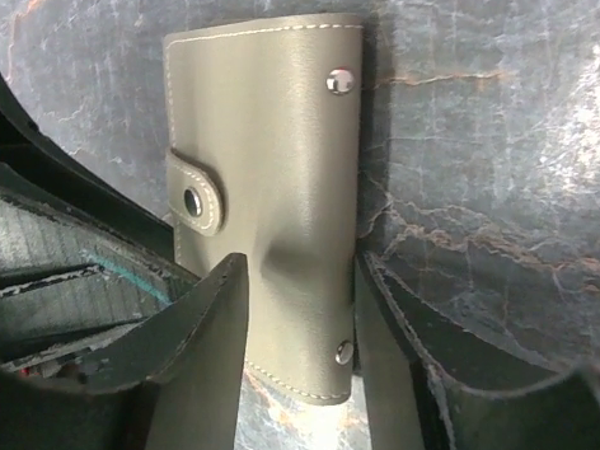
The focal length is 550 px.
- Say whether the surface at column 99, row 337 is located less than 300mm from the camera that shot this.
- yep
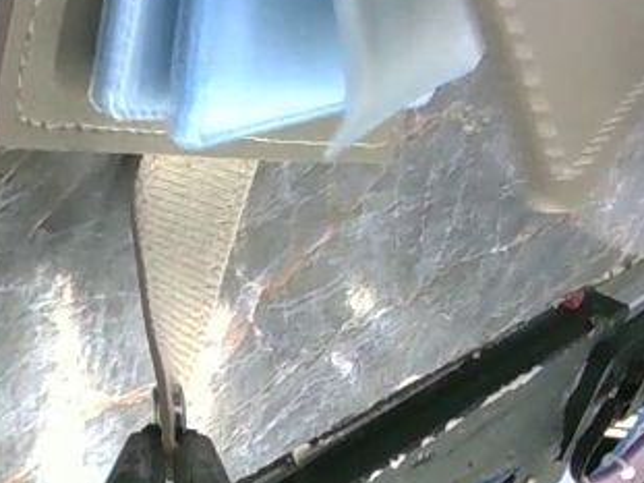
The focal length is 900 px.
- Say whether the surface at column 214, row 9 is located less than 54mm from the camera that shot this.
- nope
